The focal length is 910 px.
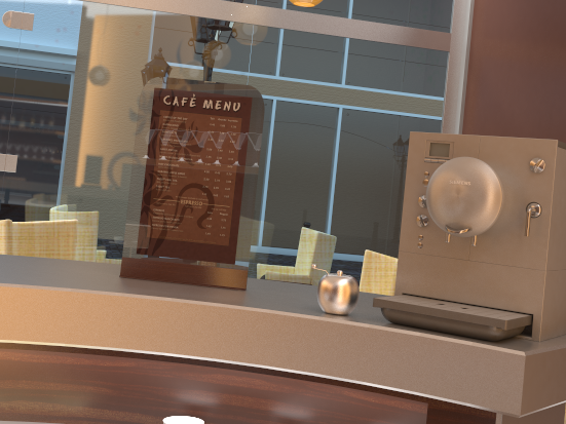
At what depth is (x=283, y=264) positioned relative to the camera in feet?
22.1

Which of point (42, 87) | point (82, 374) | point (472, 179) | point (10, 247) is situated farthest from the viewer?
point (42, 87)

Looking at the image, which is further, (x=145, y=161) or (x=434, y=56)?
(x=434, y=56)

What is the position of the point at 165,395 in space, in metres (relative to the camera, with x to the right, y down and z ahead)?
(-0.23, 0.35, 1.79)

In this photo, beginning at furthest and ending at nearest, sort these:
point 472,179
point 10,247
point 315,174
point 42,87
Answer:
point 315,174 → point 42,87 → point 10,247 → point 472,179

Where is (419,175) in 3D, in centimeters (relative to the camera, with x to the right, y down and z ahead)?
(25, -7, 167)

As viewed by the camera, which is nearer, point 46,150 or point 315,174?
point 46,150

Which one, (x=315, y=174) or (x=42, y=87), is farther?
(x=315, y=174)

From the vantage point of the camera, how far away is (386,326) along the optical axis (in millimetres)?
1535

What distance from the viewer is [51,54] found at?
6.30 meters

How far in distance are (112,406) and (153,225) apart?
1.18ft

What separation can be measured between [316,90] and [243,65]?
581 mm

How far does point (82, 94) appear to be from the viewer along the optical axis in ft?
20.9

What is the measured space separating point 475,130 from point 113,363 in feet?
17.4

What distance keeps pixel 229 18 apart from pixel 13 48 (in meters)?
1.55

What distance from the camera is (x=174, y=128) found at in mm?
1853

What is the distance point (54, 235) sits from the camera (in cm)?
521

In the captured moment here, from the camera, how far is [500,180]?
1545 millimetres

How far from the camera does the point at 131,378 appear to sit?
1.78 m

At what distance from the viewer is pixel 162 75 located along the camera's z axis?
6.48 metres

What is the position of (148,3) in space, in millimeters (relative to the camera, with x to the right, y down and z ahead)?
(-966, -1495, 6426)

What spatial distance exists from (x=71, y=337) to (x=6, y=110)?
16.4 ft

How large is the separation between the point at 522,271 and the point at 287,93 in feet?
17.2
